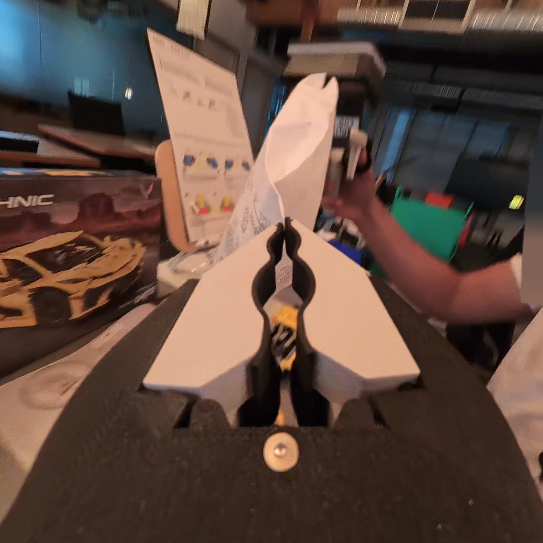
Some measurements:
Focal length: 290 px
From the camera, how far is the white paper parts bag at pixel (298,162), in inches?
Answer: 5.6
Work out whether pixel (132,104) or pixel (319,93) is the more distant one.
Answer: pixel (132,104)
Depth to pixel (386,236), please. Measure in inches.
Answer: 19.9
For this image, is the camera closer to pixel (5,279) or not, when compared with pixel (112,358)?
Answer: No.
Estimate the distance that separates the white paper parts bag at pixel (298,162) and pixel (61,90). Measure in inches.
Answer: 169.4
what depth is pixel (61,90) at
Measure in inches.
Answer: 125.8
